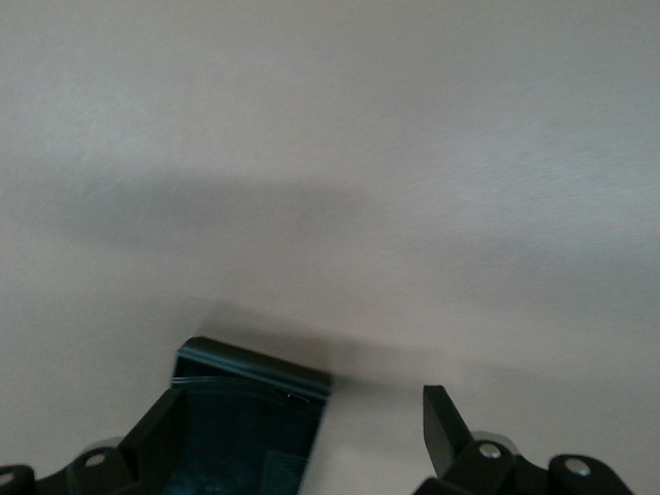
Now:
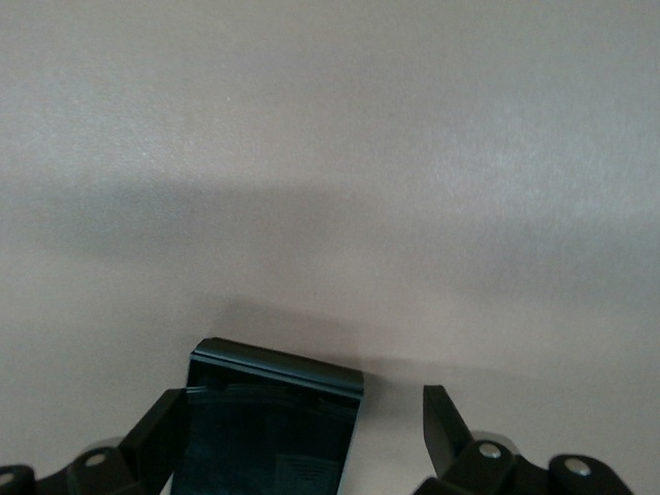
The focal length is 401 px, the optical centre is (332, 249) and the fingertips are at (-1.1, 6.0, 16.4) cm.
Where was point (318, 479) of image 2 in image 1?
[285, 470]
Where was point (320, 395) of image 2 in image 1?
[291, 393]
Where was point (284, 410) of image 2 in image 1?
[257, 406]
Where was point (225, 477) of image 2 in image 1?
[203, 464]
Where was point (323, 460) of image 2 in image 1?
[291, 455]
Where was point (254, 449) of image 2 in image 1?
[229, 439]
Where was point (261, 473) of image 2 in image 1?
[237, 461]
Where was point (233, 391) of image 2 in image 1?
[213, 383]
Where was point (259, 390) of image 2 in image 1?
[237, 383]
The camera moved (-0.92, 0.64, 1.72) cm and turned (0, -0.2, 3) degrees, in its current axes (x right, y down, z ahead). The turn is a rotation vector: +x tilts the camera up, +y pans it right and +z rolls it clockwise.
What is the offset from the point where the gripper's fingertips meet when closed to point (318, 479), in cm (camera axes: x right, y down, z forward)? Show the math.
Match in image 1: (285, 470)
Lens distortion: small
Corrected for the turn = (285, 470) rotated by (0, 0.2, -3) degrees = (298, 472)
Shift in x = 298 - 318 = -20 px
Pixels from centre = 298 - 332 = -34 px
Depth = (focal length · move right - pixels from centre · move ahead) / shift = (401 · (-0.92) - (-34) · 1.72) / (-20) = (-368.92 - (-58.48)) / (-20) = -310.44 / (-20) = 15.5 cm
Right of the camera = (x - centre x) · depth / focal length = (318 - 332) · 15.5 / 401 = -0.5 cm
Down from the camera = (y - centre y) · depth / focal length = (479 - 249) · 15.5 / 401 = 8.9 cm
From the fingertips = (right, down, depth) - fingertips = (-0.5, 8.9, 15.5) - (-1.1, 6.0, 16.4) = (0.6, 2.9, -0.9) cm
Is that point where the fingertips would close? no
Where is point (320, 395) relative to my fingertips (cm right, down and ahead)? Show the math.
Match in image 1: (291, 393)
Lens distortion: small
Corrected for the turn = (291, 393) rotated by (0, 0.2, -3) degrees = (300, 395)
Shift in x = 300 - 320 = -20 px
Pixels from centre = 300 - 332 = -32 px
Depth = (focal length · move right - pixels from centre · move ahead) / shift = (401 · (-0.92) - (-32) · 1.72) / (-20) = (-368.92 - (-55.04)) / (-20) = -313.88 / (-20) = 15.7 cm
Right of the camera = (x - centre x) · depth / focal length = (320 - 332) · 15.7 / 401 = -0.5 cm
Down from the camera = (y - centre y) · depth / focal length = (395 - 249) · 15.7 / 401 = 5.7 cm
From the fingertips = (right, down, depth) - fingertips = (-0.5, 5.7, 15.7) - (-1.1, 6.0, 16.4) = (0.6, -0.3, -0.7) cm
Is that point where the fingertips would close? yes
